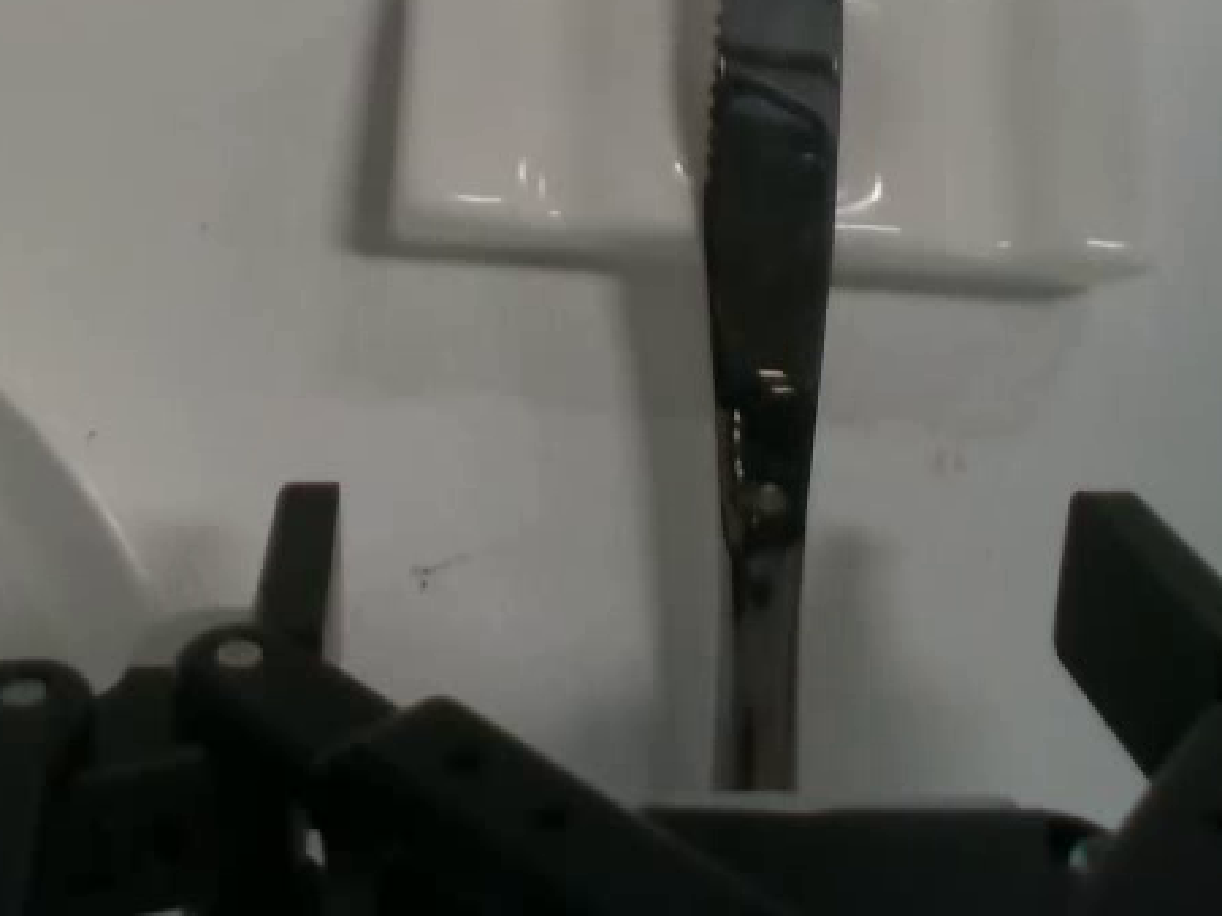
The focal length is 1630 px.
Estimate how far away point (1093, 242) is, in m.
0.224
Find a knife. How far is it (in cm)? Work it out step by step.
Location: (781, 1)
Edge pixels: (704, 202), (834, 209)
Span in pixels = √((834 − 704)² + (209 − 202)²) = 130 px
Real span ≈ 1.7 cm
Depth = focal length × real span ÷ span in pixels = 1630 × 1.7 ÷ 130 = 21.3 cm
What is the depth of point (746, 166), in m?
0.220
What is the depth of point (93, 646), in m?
0.212
